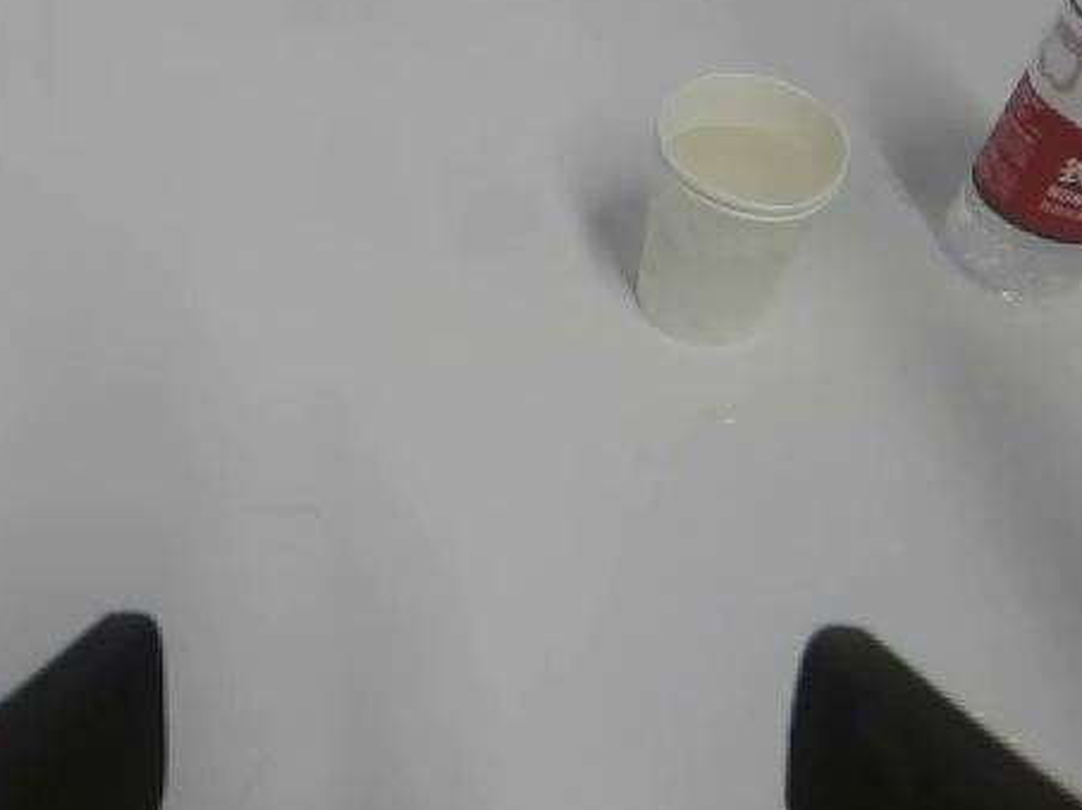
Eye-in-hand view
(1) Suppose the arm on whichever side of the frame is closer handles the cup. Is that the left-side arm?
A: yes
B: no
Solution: B
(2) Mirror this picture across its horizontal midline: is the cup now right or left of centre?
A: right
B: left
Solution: A
